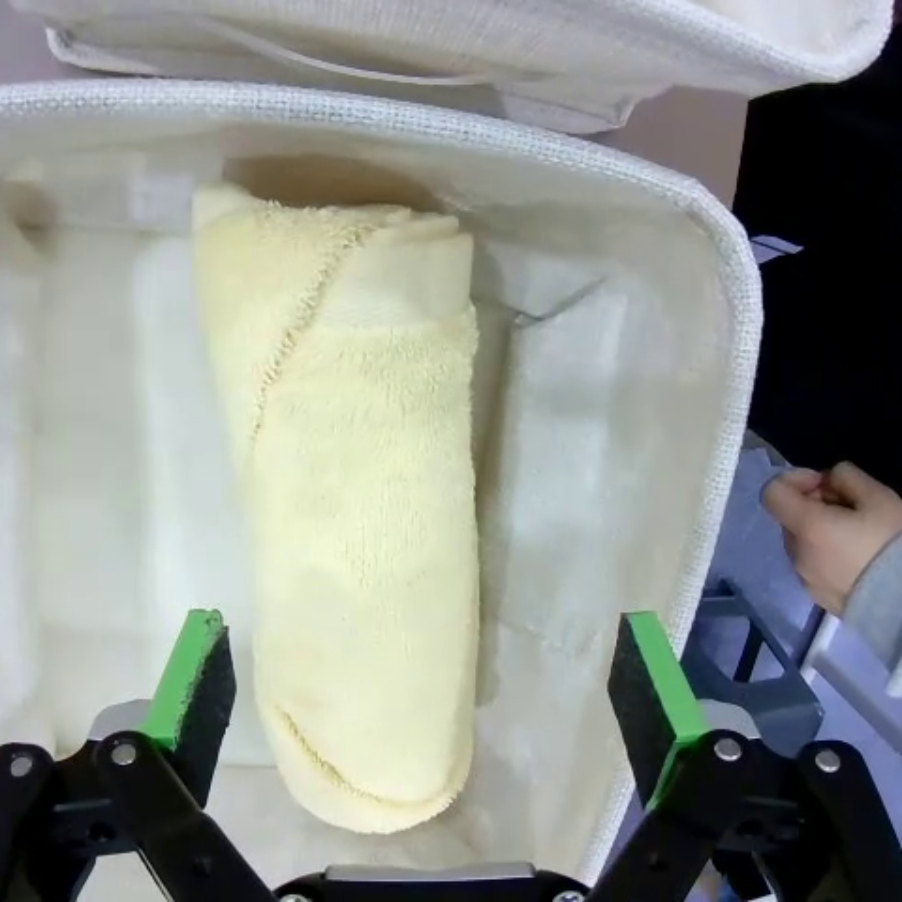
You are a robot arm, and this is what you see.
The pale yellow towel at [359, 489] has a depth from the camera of 18.3 centimetres.
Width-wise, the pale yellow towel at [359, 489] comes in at 6.7 centimetres.
